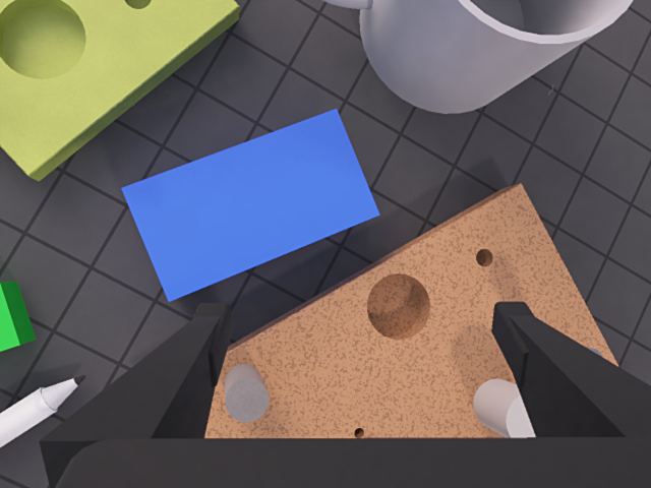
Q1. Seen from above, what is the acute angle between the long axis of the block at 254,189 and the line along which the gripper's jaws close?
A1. 22 deg

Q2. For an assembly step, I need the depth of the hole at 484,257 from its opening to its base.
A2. 8mm

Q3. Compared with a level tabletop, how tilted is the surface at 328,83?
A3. 0 deg

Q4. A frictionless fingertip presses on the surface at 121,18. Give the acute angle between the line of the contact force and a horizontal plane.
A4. 90 deg

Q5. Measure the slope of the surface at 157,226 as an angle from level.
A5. 0 deg

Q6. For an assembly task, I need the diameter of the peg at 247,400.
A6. 15mm

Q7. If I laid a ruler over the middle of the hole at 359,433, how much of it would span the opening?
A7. 4mm

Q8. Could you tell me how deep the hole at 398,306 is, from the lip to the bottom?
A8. 13mm

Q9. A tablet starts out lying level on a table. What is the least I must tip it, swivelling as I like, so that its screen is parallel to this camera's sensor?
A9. 11 deg

